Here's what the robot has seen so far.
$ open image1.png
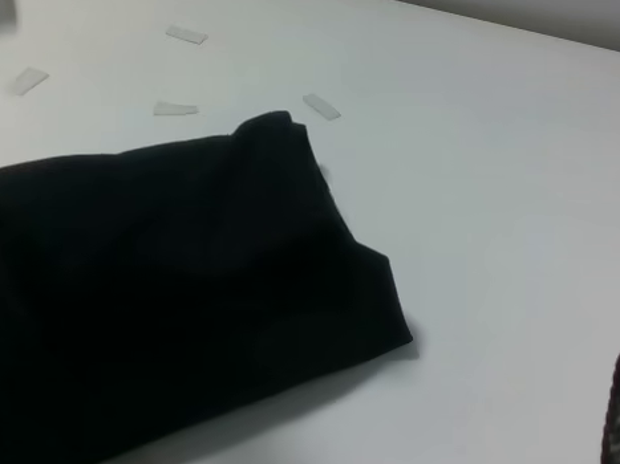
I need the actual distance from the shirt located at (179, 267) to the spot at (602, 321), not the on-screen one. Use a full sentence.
The straight-line distance between the shirt located at (179, 267) and the spot at (602, 321) is 0.243 m.

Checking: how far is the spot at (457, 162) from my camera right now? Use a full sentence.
The range from the camera to the spot at (457, 162) is 0.552 m.

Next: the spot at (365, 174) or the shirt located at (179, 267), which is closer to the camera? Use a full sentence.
From the camera's viewpoint, the closer of the spot at (365, 174) and the shirt located at (179, 267) is the shirt located at (179, 267).

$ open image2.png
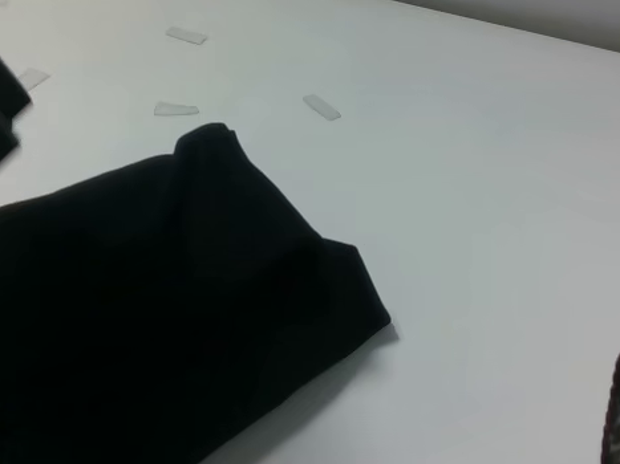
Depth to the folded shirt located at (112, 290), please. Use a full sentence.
The folded shirt located at (112, 290) has a depth from the camera of 0.418 m.

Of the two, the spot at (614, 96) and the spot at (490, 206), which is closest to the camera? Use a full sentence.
Looking at the spot at (614, 96) and the spot at (490, 206), what sits nearer the lens is the spot at (490, 206).

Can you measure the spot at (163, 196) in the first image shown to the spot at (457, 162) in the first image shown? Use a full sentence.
Measured in 3D, the distance from the spot at (163, 196) in the first image shown to the spot at (457, 162) in the first image shown is 0.206 m.

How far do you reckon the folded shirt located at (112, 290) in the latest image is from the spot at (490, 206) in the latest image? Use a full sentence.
The actual distance between the folded shirt located at (112, 290) in the latest image and the spot at (490, 206) in the latest image is close to 0.250 m.

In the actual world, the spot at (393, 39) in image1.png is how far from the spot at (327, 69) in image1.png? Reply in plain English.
Straight-line distance, the spot at (393, 39) in image1.png to the spot at (327, 69) in image1.png: 0.071 m.

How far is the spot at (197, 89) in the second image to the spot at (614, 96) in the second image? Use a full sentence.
Going straight from the spot at (197, 89) in the second image to the spot at (614, 96) in the second image covers 0.312 m.

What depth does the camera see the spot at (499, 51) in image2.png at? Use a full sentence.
The distance from the camera to the spot at (499, 51) in image2.png comes out to 0.646 m.

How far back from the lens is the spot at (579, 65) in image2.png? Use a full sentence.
In camera coordinates, the spot at (579, 65) in image2.png has a depth of 0.643 m.

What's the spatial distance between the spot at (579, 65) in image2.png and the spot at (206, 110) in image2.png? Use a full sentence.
The distance from the spot at (579, 65) in image2.png to the spot at (206, 110) in image2.png is 0.297 m.

